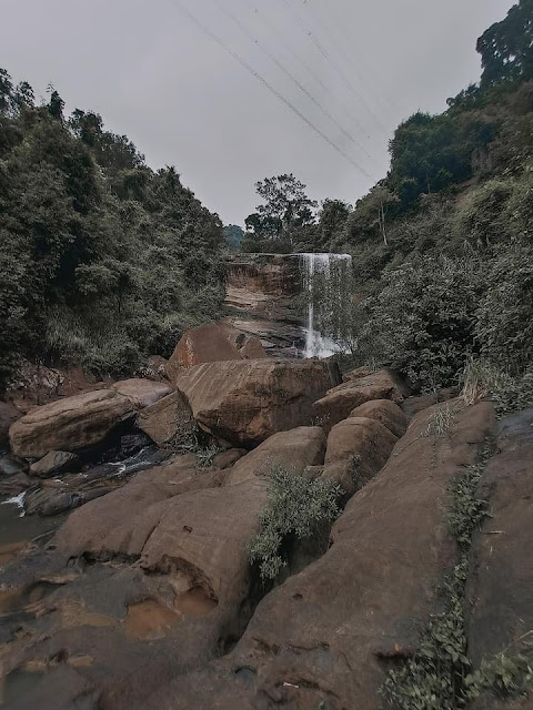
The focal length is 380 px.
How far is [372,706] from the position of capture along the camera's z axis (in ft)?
6.59

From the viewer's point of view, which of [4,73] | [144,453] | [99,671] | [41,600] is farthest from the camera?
[4,73]

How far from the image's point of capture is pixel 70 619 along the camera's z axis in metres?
3.42

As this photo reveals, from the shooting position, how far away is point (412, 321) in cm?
690

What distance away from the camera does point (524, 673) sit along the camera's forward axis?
1.60 meters

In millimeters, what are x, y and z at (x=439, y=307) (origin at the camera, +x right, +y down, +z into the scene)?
(3065, -838, 6797)

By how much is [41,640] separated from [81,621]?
330 mm

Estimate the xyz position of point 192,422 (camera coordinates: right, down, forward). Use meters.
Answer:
(-1.57, 1.43, 8.16)

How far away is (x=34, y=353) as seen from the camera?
10.9 meters

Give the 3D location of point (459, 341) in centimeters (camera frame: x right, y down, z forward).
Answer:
(340, -24, 675)

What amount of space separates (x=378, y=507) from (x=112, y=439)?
270 inches

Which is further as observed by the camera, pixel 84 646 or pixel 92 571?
pixel 92 571

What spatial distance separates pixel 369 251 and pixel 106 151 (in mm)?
19324

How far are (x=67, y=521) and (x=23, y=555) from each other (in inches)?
22.4

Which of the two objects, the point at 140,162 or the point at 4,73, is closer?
the point at 4,73

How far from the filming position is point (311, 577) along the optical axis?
2.89m

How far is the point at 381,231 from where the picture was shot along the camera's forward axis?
27359mm

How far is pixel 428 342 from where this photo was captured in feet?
22.8

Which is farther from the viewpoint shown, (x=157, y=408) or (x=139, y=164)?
(x=139, y=164)

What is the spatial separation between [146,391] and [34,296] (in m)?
4.82

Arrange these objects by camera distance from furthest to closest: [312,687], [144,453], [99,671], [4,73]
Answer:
[4,73] > [144,453] > [99,671] > [312,687]

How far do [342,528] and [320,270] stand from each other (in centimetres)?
2124

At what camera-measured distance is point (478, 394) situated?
4.53 meters
